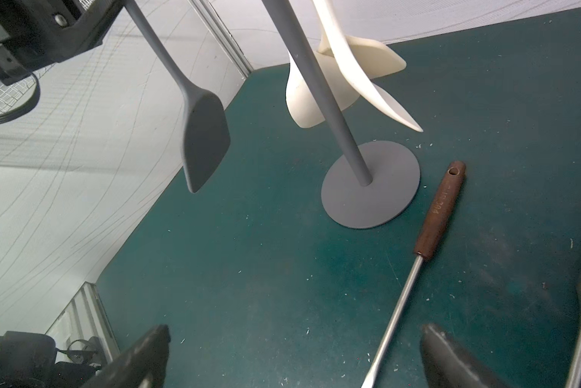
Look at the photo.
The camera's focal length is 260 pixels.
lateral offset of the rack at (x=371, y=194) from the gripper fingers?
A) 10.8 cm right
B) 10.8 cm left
A
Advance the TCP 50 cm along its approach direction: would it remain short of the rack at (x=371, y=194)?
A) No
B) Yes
A
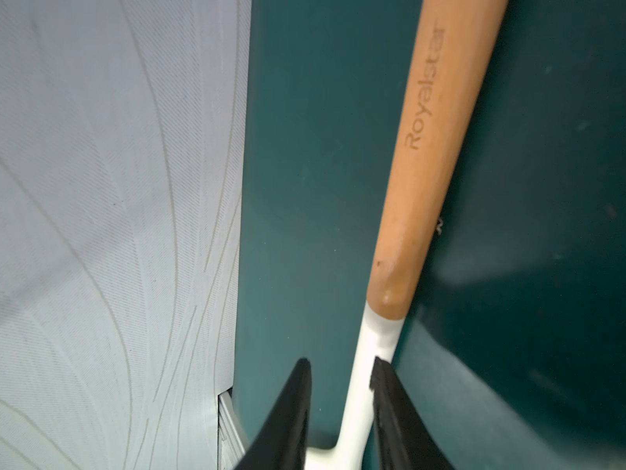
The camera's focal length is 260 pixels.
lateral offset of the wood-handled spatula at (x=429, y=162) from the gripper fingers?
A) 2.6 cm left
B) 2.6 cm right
B
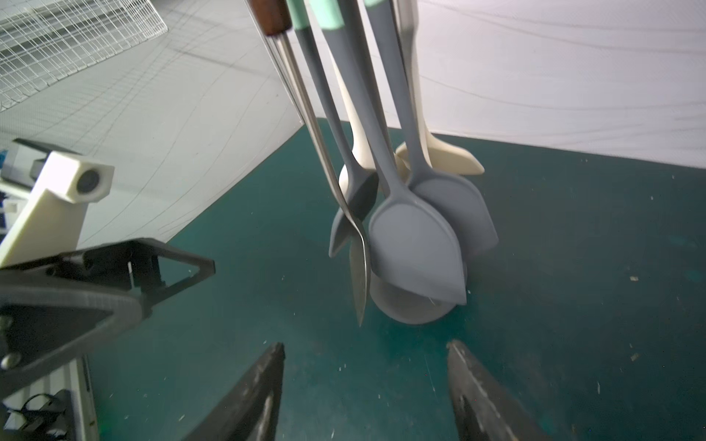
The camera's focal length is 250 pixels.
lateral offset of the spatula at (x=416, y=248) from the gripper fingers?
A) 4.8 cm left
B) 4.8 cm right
B
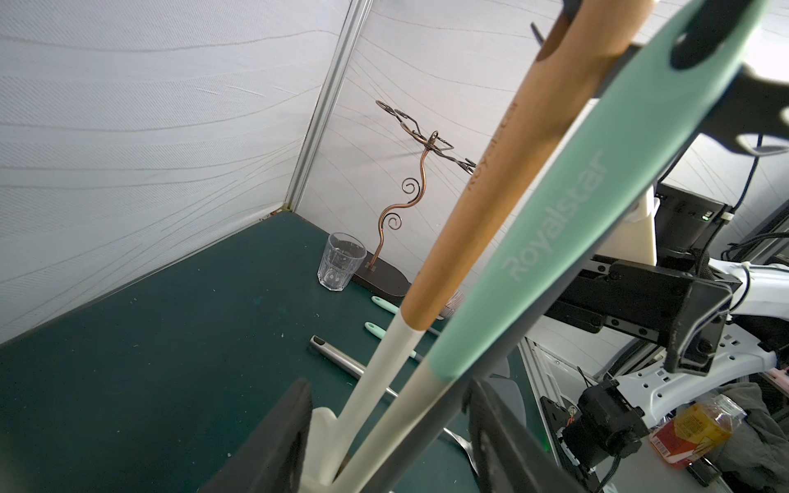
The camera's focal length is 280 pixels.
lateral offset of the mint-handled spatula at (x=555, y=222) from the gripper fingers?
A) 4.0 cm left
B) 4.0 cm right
B
